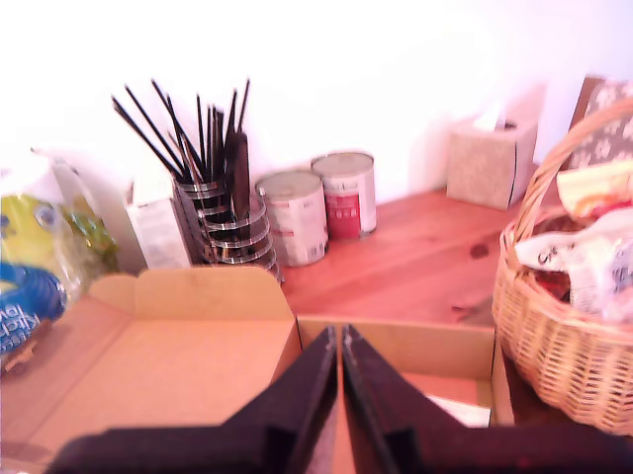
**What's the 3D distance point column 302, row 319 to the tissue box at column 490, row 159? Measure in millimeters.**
Around 449 millimetres.

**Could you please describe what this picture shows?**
A dark gripper is in front of an open cardboard box on a reddish wooden surface, with two cans, a wire holder of dark sticks, a tissue box, a wicker basket of packages and some plastic-wrapped items around it.

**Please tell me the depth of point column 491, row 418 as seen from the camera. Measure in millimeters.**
Around 405 millimetres.

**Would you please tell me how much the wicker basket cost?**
Sorry, I can't tell its price from the photo.

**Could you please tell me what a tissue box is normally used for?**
It holds and dispenses paper tissues.

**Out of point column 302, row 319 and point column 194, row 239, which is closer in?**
Point column 302, row 319.

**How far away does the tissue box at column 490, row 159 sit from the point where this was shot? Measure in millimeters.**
Around 728 millimetres.

